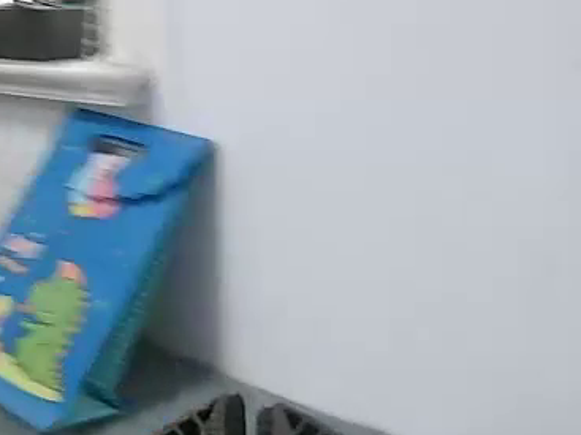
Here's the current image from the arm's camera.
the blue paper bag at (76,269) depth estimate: 24.7 inches
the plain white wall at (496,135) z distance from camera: 18.1 inches
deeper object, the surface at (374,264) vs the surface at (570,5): the surface at (374,264)
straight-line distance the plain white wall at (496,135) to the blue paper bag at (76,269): 14.7 inches
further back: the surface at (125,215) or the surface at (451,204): the surface at (125,215)
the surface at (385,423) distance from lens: 21.8 inches
